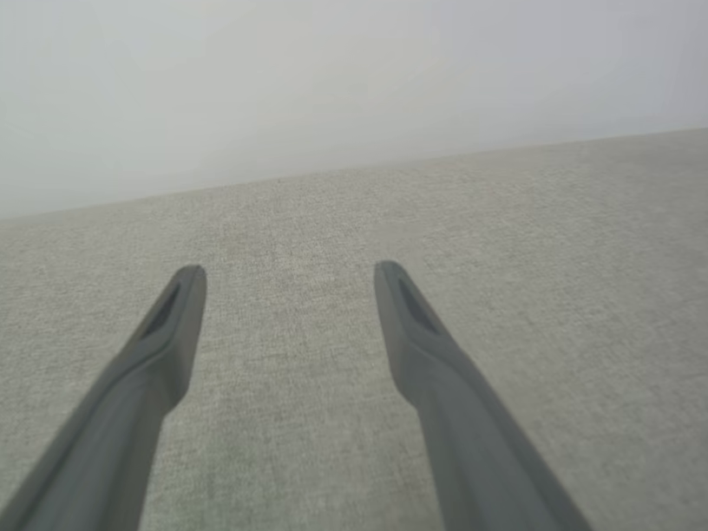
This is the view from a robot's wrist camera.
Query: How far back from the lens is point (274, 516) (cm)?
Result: Approximately 12.1 cm
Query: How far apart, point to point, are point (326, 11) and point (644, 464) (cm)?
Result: Approximately 44.7 cm
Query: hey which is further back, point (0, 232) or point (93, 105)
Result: Point (93, 105)
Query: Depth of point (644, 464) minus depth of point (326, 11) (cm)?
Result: Approximately -28.7 cm
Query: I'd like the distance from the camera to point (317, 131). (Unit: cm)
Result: Approximately 49.3 cm
